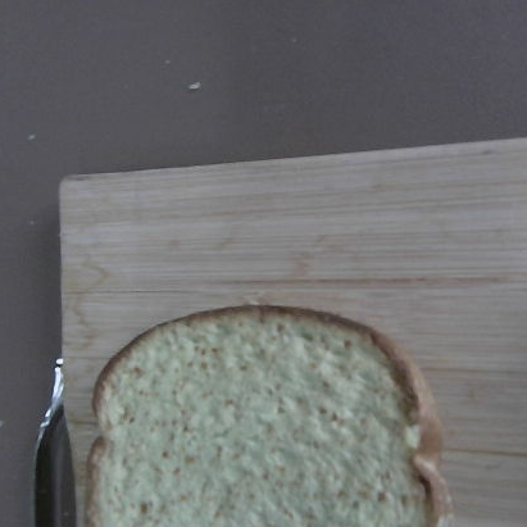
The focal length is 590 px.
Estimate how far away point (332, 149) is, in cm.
19.8
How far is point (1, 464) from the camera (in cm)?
23.9
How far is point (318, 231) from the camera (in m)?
0.18
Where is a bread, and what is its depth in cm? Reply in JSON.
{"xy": [262, 476], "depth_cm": 16.3}
